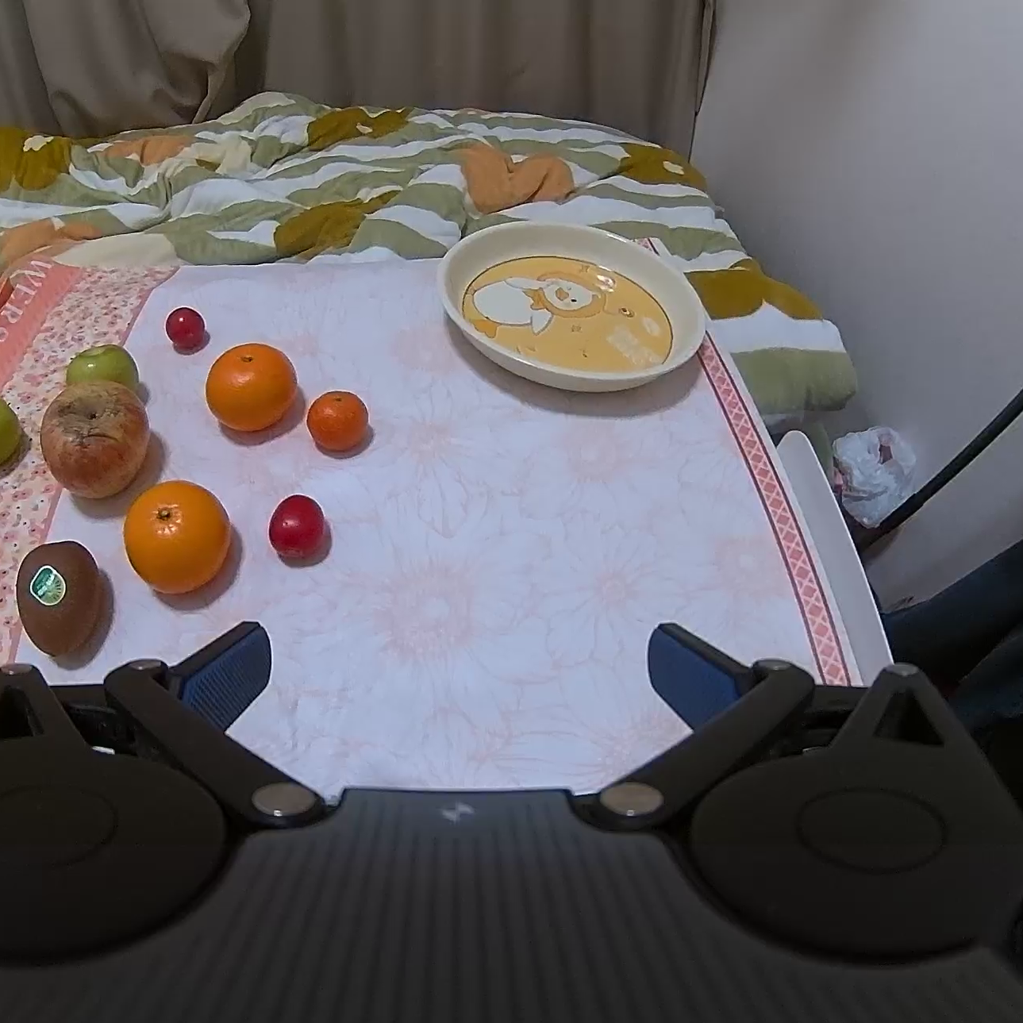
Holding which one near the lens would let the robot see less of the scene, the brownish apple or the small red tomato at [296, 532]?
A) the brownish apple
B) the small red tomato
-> A
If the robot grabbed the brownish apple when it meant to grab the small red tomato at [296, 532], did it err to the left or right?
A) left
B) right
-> A
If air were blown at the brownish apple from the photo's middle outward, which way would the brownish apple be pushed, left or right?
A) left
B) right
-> A
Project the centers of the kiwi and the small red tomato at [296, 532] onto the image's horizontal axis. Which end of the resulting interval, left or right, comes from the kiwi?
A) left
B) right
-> A
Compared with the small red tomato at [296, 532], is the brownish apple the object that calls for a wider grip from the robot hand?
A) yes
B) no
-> A
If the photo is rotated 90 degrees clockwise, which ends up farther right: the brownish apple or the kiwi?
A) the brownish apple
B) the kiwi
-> A
